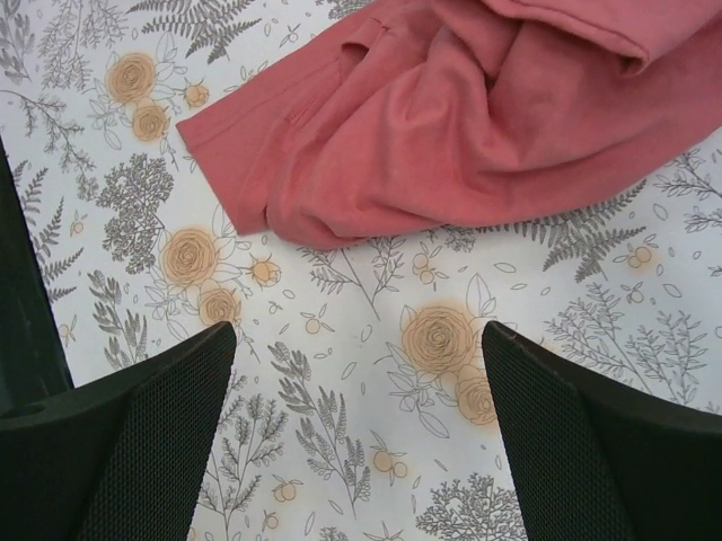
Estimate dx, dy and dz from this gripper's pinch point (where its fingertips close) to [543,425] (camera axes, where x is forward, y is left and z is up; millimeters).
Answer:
(-49, -43, -15)

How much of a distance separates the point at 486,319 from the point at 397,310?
0.052 meters

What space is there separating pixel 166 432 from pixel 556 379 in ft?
0.283

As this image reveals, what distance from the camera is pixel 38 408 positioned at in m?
0.078

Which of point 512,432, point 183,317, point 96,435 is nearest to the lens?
point 96,435

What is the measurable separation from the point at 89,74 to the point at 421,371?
0.325m

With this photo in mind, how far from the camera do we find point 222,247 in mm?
292

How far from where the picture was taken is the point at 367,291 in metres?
0.272

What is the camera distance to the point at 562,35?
0.193m

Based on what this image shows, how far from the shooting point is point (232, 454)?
271mm

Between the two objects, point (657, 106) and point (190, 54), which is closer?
point (657, 106)

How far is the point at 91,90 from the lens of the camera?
32.8 cm

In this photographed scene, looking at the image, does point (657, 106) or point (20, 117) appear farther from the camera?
point (20, 117)

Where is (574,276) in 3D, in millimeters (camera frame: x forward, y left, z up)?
(253, -122, -1)

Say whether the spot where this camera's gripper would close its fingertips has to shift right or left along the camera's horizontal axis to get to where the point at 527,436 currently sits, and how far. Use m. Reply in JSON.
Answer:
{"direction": "right", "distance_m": 0.043}

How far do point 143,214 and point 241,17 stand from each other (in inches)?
6.19

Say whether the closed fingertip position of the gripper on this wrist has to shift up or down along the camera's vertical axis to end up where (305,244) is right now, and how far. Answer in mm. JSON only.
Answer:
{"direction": "up", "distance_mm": 37}

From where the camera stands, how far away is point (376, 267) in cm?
27.3

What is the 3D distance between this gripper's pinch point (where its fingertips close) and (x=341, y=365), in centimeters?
12.4

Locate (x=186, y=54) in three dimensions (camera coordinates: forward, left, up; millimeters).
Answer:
(318, 127, 160)

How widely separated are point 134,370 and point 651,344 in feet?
0.834

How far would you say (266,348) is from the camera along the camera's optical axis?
27.7cm

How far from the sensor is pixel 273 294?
11.08 inches

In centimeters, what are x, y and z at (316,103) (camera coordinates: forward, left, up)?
(28.4, 2.9, 11.1)

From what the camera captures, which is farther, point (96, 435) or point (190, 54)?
point (190, 54)

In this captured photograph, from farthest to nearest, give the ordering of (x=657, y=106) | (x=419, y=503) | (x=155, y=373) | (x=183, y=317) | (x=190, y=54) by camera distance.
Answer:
(x=190, y=54), (x=183, y=317), (x=419, y=503), (x=657, y=106), (x=155, y=373)

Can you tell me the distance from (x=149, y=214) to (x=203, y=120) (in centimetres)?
7.5
